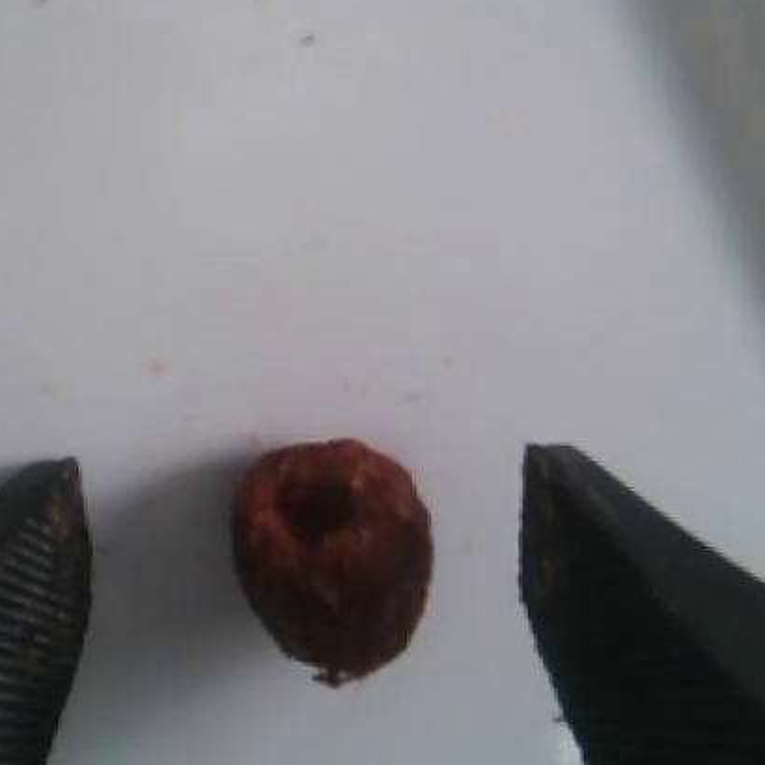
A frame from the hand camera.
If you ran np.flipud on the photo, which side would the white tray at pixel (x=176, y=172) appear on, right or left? left
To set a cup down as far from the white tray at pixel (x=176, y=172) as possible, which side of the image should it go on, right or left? right
